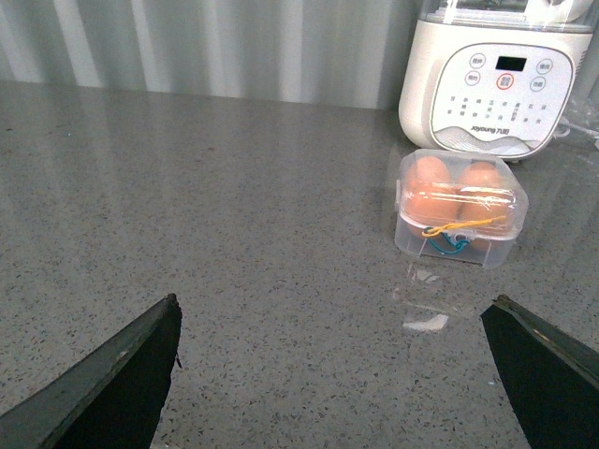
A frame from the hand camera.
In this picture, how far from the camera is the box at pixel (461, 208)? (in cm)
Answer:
Maybe 30.0 centimetres.
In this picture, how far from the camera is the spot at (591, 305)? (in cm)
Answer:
Maybe 28.3 centimetres.
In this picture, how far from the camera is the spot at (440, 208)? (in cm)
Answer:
Maybe 30.2 centimetres.
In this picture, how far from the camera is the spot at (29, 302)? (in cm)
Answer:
Maybe 26.0 centimetres.
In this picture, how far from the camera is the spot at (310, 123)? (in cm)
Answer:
Maybe 64.5 centimetres.
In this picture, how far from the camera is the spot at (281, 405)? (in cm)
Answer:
Maybe 20.4 centimetres.
